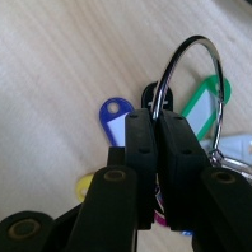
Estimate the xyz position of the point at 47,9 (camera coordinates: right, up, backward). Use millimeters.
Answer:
(-45, 68, -160)

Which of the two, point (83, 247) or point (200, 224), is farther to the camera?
point (200, 224)

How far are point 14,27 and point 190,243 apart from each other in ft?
0.59

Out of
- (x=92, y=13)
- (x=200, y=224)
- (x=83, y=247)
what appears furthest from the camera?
(x=92, y=13)

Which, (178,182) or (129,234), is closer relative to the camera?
(129,234)

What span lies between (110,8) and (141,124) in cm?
9.2

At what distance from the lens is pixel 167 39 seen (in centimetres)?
16.6

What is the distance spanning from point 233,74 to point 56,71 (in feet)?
0.36

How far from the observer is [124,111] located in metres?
0.17

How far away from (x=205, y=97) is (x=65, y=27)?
0.10m

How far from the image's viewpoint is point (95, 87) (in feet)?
0.56

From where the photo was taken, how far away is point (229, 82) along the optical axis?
0.564 feet

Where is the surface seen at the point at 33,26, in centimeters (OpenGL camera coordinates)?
(-5.4, 5.8, -16.1)

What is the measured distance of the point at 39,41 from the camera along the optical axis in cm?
16.3

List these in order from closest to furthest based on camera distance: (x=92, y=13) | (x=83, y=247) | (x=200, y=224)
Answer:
(x=83, y=247), (x=200, y=224), (x=92, y=13)

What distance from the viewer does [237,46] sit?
16.8cm

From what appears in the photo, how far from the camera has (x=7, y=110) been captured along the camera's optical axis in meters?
0.17

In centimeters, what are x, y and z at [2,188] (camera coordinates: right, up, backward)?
(-8.0, -4.0, -17.9)

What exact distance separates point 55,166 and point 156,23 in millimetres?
108

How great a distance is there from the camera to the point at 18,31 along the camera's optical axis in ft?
0.53

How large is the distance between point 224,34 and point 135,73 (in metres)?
0.06

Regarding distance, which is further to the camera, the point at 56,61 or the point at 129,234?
the point at 56,61

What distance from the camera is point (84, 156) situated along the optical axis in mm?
177
